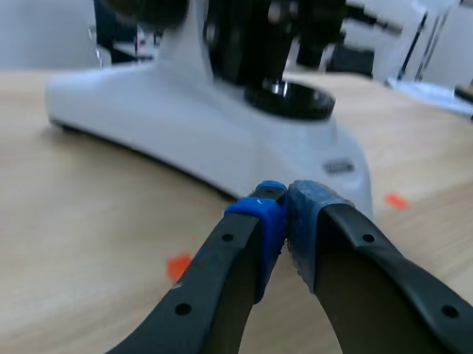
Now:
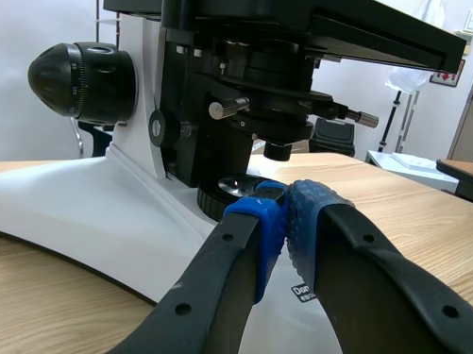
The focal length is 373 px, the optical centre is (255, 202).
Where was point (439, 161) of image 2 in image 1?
[457, 89]
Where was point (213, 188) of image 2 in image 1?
[259, 87]
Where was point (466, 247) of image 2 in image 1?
[470, 162]
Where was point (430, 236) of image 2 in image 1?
[439, 151]
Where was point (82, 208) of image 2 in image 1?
[145, 104]
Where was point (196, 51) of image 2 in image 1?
out of view
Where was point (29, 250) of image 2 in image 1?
[96, 143]
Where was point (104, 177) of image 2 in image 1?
[158, 79]
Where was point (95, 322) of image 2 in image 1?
[161, 195]
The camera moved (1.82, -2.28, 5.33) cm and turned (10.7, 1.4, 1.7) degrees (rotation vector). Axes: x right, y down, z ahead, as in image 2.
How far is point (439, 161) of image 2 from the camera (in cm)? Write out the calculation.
Match in image 1: (457, 89)
Lens distortion: small
With the camera's turn undone = (457, 89) rotated by (-10.7, -1.4, -1.7) degrees = (436, 157)
Shift in y = 157 - 161 = -4 px, too small to triangulate
Depth ≈ 94.6 cm
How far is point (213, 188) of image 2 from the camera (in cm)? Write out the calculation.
Match in image 1: (259, 87)
Lens distortion: small
With the camera's turn undone = (259, 87) rotated by (-10.7, -1.4, -1.7) degrees = (248, 160)
Shift in x = 248 - 213 = 35 px
Pixels from centre = 248 - 255 = -7 px
Depth = (focal length * move right - pixels from centre * move ahead) / shift = (373 * 1.82 - (-7) * 5.33) / 35 = (678.86 - (-37.31)) / 35 = 716.17 / 35 = 20.5 cm
